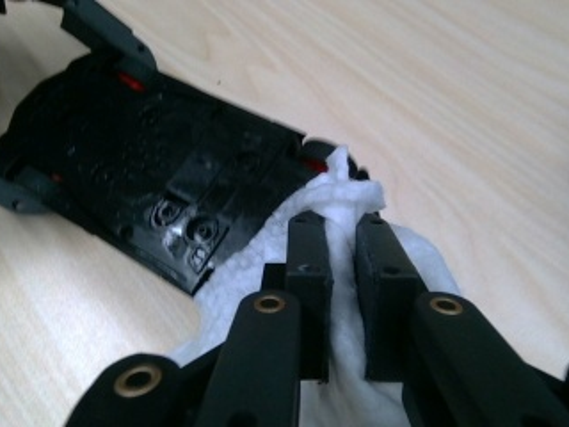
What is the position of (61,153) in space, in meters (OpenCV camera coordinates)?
(-0.083, -0.022, 0.145)

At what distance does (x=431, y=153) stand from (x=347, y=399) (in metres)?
0.135

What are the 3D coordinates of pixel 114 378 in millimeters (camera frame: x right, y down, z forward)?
(-23, 23, 54)

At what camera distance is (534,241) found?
15.6 cm

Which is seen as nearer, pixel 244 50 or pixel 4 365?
pixel 4 365

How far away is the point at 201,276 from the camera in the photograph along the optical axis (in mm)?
118

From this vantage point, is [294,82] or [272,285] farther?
[294,82]

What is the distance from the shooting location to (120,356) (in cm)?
13.6

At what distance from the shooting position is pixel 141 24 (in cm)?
22.8

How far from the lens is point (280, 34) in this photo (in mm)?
223

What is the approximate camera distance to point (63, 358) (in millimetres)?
136

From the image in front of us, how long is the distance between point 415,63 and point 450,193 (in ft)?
0.280

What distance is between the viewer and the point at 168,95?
152 mm

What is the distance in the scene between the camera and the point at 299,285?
0.071m

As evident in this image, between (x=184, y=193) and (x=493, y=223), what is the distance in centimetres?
12.7

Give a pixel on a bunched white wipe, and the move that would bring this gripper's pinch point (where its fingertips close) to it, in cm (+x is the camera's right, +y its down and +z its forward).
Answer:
(338,189), offset (0.1, -1.3, -1.6)

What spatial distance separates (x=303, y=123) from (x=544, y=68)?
0.142 meters
